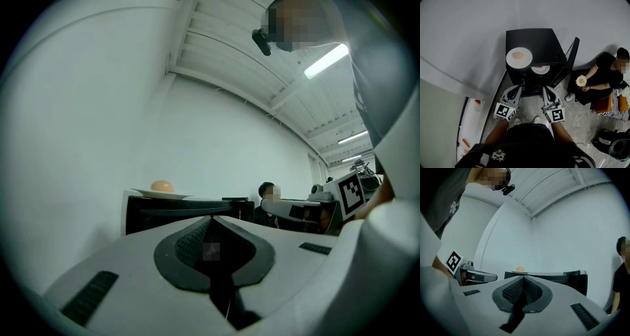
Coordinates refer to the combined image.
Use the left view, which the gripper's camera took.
Find the depth of the surface at (270, 113). Use metres. Leave out the unit.
1.632

What is the distance between the surface at (270, 113) and the top plate at (162, 194), measured point to point? Use metres. Leave out the unit.
2.225

What's the camera's distance to the top plate at (162, 194)? Use metres. Leave out the unit.
0.165

How much distance separates the camera from the surface at (200, 117)? Use metres. Leave out the unit.
1.147

How far into the scene is the surface at (274, 139), counting from the camera? Use metres. Leave out the unit.
1.628

How far away from the viewer does the surface at (150, 93) sit? Use metres. Leave out the unit.
0.854

Give me the range from the camera to the surface at (210, 91). Use metres. Leave out the unit.
1.317

